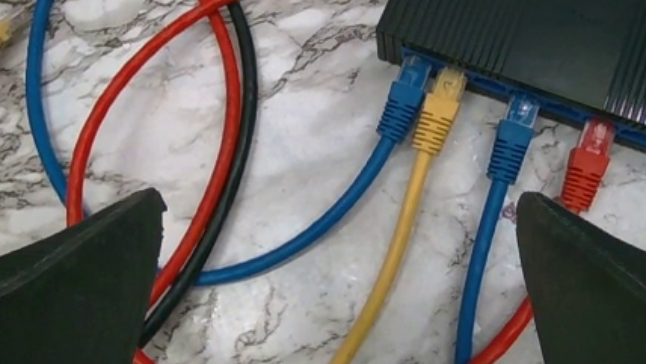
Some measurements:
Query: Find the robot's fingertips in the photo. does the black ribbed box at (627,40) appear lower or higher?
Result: The black ribbed box at (627,40) is higher in the photo.
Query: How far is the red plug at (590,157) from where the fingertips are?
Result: Roughly 11.2 centimeters.
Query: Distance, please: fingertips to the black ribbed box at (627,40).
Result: Estimated at 13.4 centimeters.
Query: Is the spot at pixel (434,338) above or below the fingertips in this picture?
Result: In the picture, the spot at pixel (434,338) is below the fingertips.
